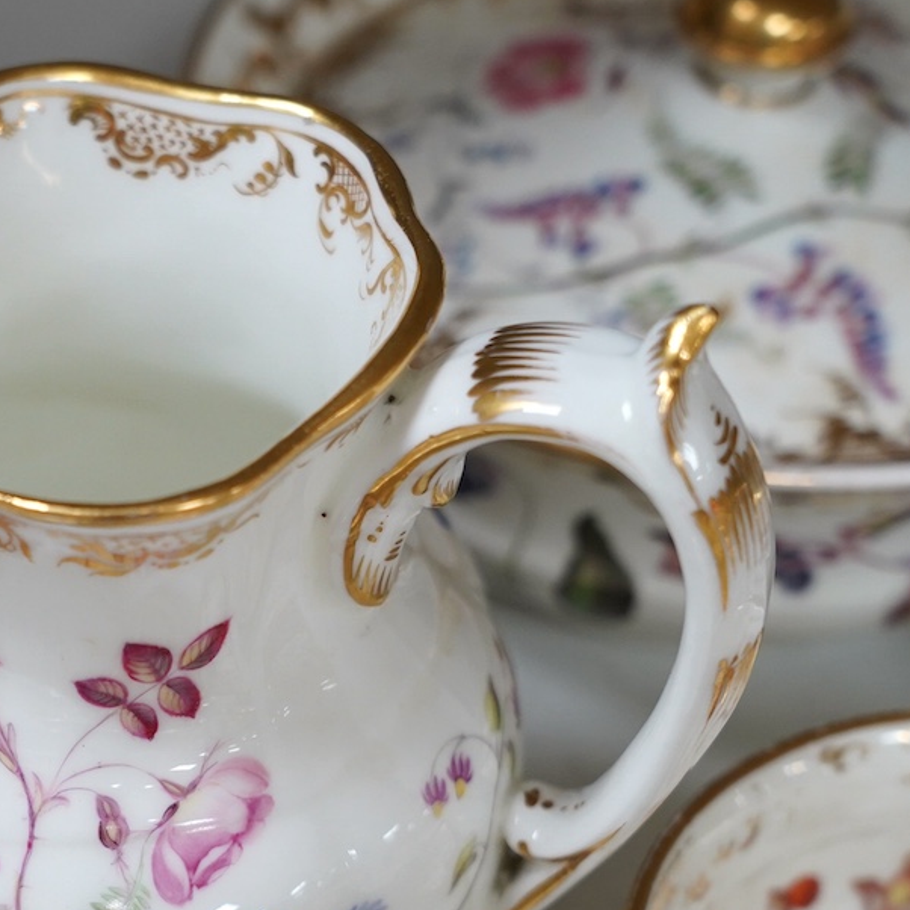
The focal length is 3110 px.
Q: Does the jug handle located at column 682, row 487 measure wider than 0.9 inches across?
1: No 2: Yes
A: 2
